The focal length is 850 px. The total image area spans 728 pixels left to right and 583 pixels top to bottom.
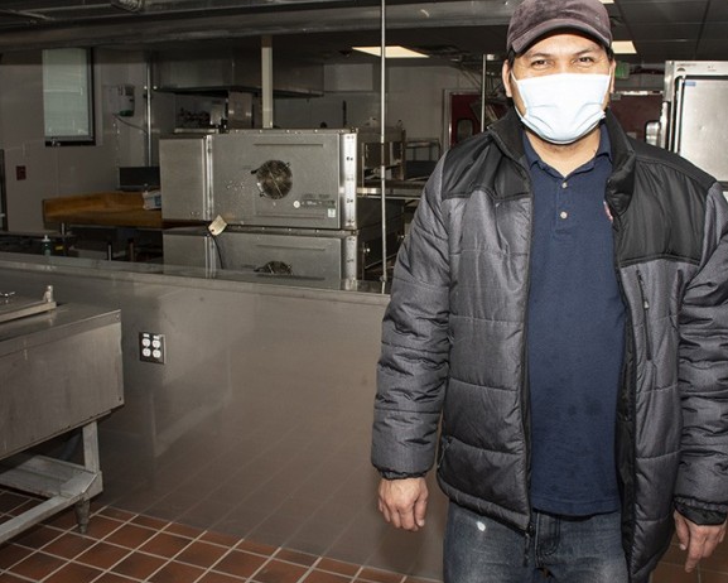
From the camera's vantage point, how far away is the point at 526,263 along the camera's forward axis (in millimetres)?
1397

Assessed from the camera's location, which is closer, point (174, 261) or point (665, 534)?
point (665, 534)

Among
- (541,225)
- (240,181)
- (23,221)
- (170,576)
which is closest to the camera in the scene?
(541,225)

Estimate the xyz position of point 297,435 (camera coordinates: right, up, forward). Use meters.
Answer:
(-0.21, -0.46, 2.72)

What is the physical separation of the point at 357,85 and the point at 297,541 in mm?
7290

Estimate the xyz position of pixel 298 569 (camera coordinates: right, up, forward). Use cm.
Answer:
(-21, -87, 268)

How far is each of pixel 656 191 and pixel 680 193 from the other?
4 centimetres

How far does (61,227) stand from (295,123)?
5076 millimetres

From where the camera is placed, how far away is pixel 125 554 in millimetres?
2747

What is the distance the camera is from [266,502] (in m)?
2.82

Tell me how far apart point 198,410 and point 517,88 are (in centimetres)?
183

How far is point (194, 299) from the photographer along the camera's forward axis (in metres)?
2.82

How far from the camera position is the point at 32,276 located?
10.4 feet

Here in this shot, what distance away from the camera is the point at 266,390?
275cm

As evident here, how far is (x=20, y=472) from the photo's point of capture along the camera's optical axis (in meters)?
2.90

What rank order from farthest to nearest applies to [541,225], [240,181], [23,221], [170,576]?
1. [23,221]
2. [240,181]
3. [170,576]
4. [541,225]

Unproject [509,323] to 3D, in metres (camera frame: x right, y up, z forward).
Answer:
(0.24, -0.05, 1.40)

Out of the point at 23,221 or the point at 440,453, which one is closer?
the point at 440,453

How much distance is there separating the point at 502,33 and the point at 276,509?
13.6ft

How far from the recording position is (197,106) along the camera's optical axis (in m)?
8.33

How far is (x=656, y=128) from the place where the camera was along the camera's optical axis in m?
3.98

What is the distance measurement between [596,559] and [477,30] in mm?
4795

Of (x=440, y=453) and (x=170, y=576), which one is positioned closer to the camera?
(x=440, y=453)
